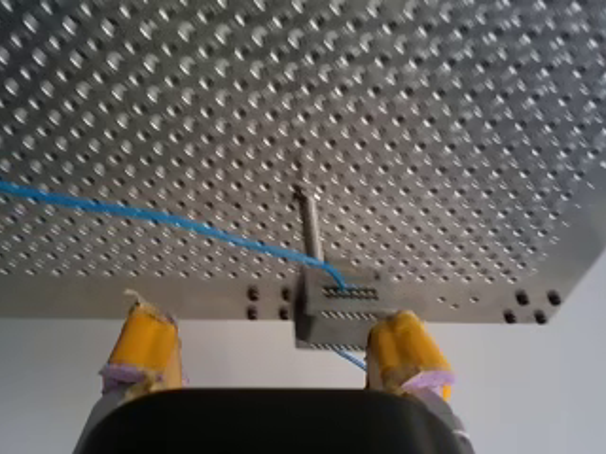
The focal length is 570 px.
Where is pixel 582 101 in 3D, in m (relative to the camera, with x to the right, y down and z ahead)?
(0.172, -0.077, 0.367)

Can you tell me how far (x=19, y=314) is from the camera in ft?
1.587

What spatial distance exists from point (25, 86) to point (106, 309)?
0.741 ft

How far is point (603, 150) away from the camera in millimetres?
399

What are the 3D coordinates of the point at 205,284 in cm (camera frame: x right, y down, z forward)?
(-8.2, 4.9, 47.4)

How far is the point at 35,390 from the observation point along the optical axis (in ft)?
2.560

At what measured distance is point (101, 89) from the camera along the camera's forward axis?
0.329 meters

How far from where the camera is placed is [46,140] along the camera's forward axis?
13.88 inches

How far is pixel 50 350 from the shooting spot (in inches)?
30.08

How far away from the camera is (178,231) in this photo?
424 millimetres

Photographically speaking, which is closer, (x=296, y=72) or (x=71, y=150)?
(x=296, y=72)

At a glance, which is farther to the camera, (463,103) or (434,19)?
(463,103)

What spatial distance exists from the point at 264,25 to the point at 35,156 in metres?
0.171

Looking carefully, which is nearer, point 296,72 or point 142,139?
point 296,72

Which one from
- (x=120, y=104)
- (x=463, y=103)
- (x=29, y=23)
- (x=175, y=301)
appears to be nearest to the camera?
(x=29, y=23)

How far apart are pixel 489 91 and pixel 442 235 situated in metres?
0.130

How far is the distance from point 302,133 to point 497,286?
0.248m

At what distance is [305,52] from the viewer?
0.325m

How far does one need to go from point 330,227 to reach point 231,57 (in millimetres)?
159

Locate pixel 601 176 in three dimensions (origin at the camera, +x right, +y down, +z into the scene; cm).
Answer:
(20.9, -3.5, 41.9)

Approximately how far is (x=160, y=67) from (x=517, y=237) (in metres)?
0.302

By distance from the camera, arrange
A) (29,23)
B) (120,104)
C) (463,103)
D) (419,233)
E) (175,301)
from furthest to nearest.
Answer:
(175,301) → (419,233) → (463,103) → (120,104) → (29,23)

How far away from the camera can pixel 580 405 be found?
3.158 feet
